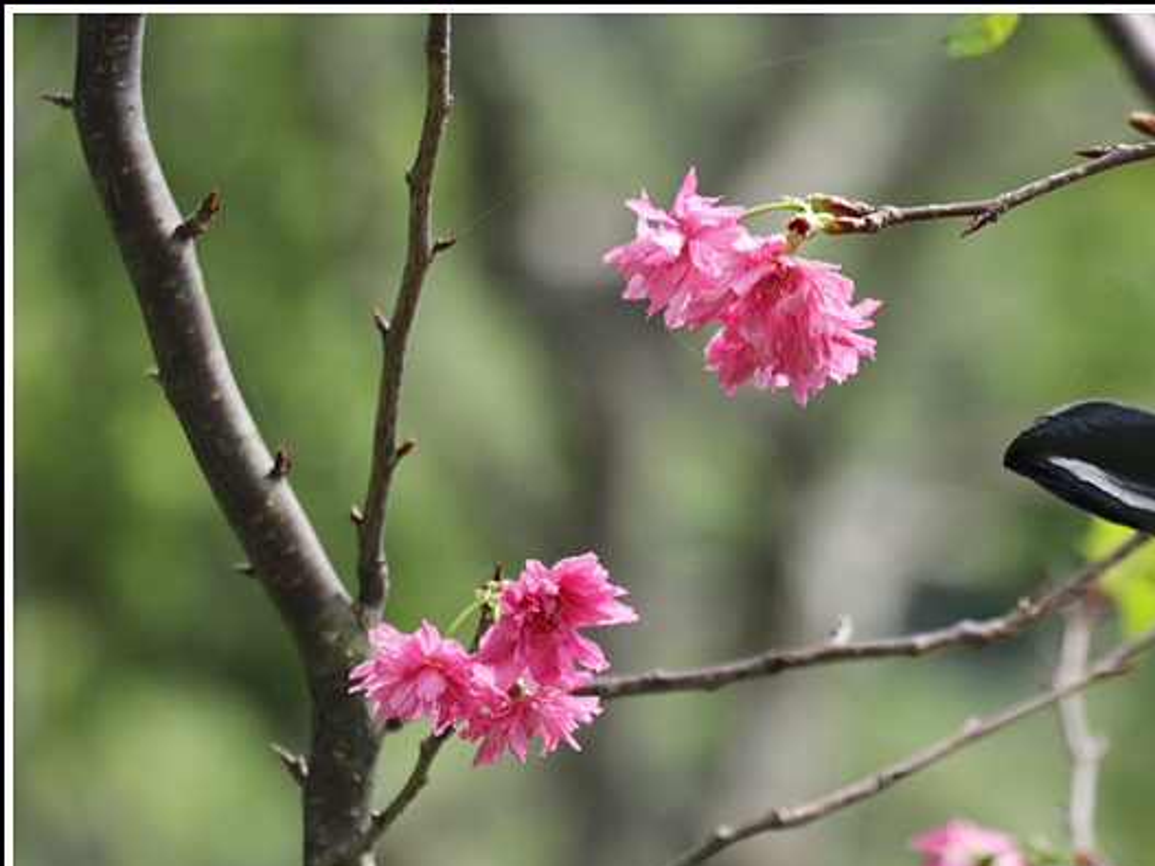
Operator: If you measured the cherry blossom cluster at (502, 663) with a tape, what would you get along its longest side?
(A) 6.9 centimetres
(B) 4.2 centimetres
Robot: A
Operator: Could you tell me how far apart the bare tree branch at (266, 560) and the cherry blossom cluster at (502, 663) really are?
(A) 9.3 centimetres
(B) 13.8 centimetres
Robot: A
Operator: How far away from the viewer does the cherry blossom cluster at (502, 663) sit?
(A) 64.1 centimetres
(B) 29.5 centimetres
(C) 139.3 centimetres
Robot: A
